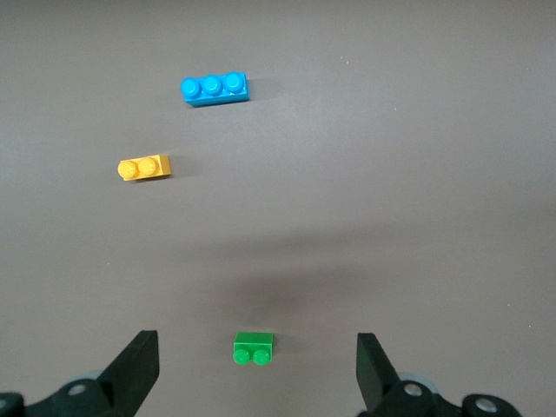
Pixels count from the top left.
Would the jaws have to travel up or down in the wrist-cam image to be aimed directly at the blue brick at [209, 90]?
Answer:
up
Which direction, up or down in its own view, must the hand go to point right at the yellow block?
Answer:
up
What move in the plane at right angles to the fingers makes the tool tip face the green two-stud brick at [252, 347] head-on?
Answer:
left 1.4 inches; down 7.4 inches
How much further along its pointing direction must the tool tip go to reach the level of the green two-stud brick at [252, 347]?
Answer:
14.2 inches
